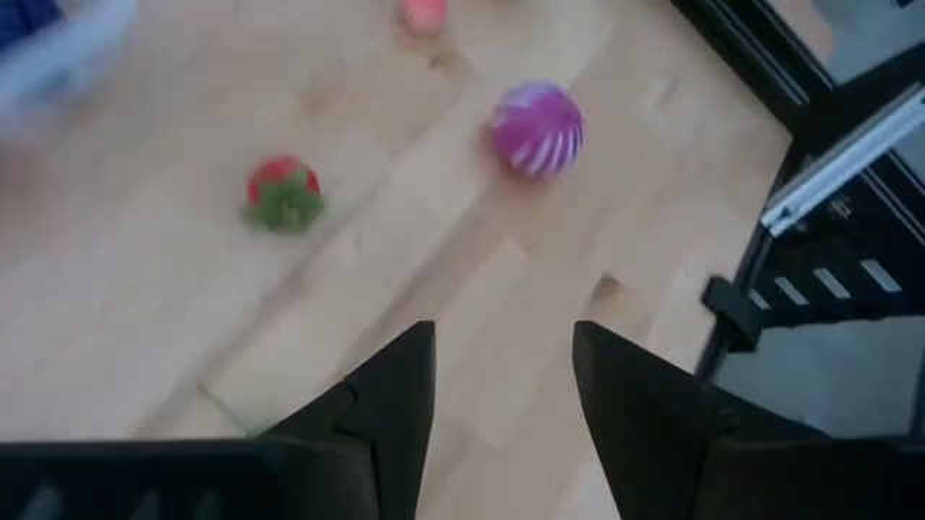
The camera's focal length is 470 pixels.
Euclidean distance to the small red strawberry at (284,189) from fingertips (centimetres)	14.0
